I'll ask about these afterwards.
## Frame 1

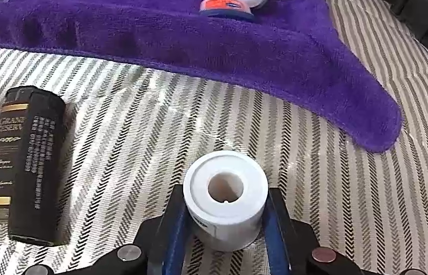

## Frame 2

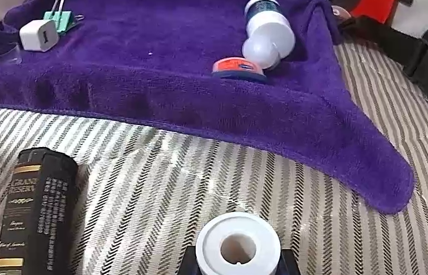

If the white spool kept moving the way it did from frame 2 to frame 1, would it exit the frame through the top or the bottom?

the top

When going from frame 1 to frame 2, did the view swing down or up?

up

